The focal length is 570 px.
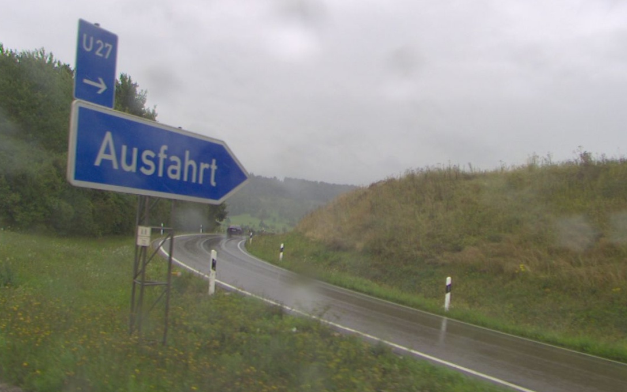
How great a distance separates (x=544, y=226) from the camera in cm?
2294

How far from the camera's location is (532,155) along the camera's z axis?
30.5 m

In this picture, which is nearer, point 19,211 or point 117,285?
point 19,211

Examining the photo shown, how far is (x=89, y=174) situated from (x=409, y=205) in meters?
29.4

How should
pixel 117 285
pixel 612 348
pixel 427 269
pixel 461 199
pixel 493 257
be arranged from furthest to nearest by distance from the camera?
1. pixel 461 199
2. pixel 427 269
3. pixel 493 257
4. pixel 117 285
5. pixel 612 348

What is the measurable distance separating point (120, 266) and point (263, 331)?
1235 centimetres

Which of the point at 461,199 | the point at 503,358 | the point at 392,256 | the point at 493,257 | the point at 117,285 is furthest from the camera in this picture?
the point at 461,199

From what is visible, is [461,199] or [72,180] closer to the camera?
[72,180]

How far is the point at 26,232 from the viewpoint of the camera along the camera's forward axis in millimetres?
6457

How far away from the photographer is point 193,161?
8.20 meters

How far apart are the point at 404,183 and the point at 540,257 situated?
826 inches

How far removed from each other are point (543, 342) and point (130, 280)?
10908 millimetres

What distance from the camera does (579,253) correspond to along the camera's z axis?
19.6 metres

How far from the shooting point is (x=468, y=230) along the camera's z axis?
1037 inches

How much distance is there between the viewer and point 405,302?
18.3 m

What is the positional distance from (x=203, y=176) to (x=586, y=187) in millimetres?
21147

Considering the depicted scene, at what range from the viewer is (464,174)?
35.1m

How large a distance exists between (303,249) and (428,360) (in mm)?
32293

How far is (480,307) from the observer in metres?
16.6

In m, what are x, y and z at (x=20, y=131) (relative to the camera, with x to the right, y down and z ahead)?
(-3.31, -0.70, 6.48)

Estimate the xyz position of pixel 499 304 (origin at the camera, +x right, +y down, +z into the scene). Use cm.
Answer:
(631, 353, 1915)

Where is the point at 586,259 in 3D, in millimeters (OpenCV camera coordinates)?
(9277, 2074, 19254)

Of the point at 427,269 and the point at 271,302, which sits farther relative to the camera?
the point at 427,269
